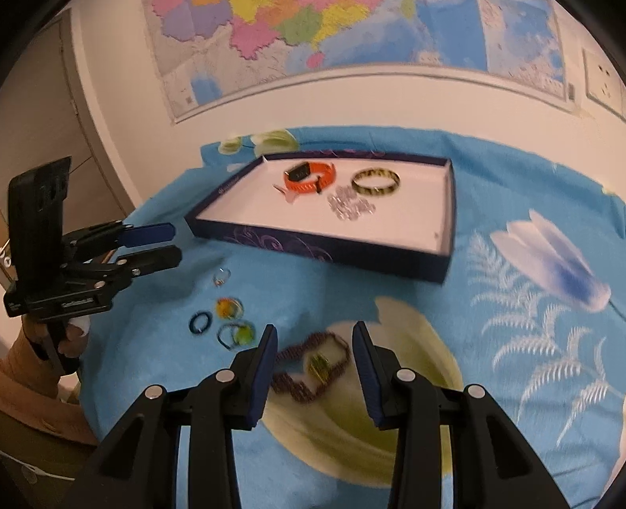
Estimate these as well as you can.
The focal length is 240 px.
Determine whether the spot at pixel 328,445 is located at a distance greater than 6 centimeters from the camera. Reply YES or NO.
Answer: YES.
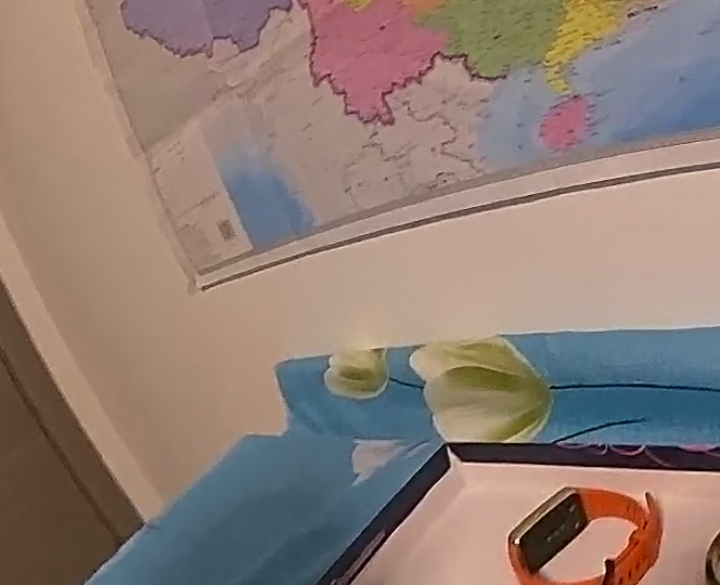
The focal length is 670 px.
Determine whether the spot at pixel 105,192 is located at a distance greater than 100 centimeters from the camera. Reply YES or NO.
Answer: NO.
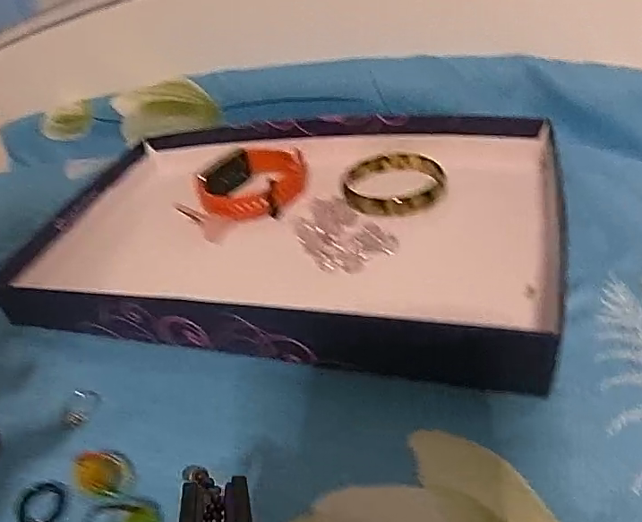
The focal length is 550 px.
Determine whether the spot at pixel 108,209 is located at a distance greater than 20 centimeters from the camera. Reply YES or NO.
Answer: YES.
